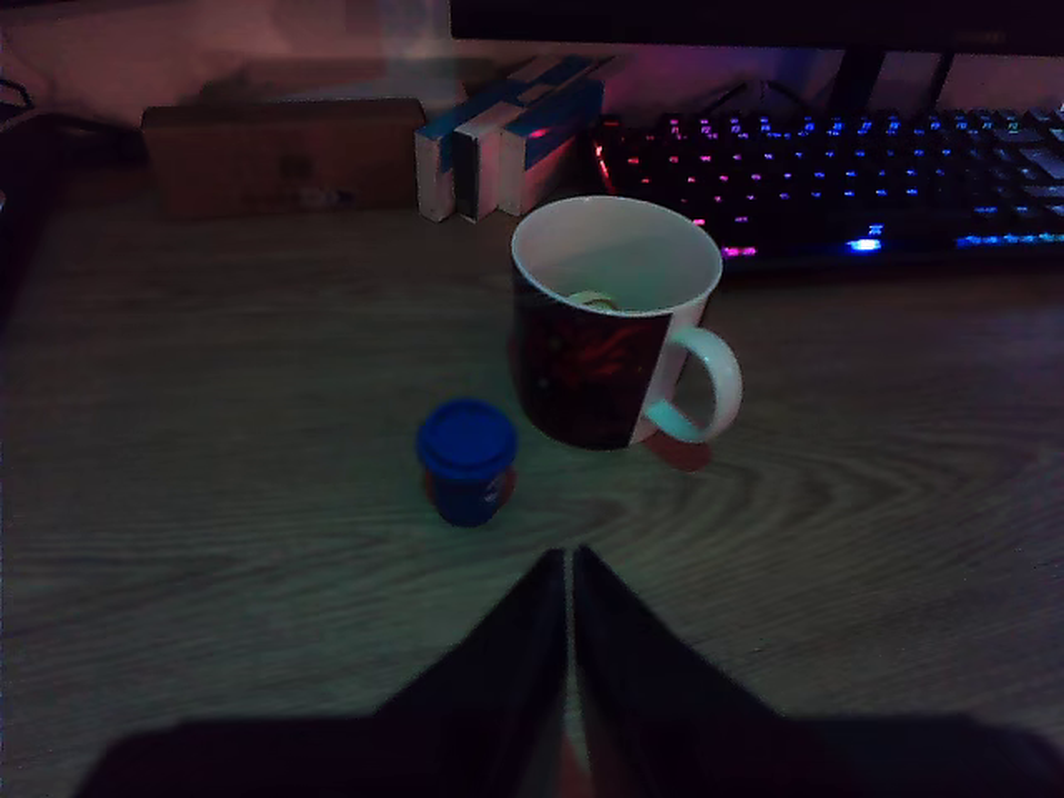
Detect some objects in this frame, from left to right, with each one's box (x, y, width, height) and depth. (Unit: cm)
- brown box: [141, 100, 283, 118]; 40.4 cm
- blue bottle cap: [417, 399, 100, 83]; 26.8 cm
- blue and white box: [499, 62, 121, 154]; 43.4 cm
- black and white mug: [512, 196, 229, 253]; 34.4 cm
- black backlit keyboard: [592, 110, 472, 161]; 42.5 cm

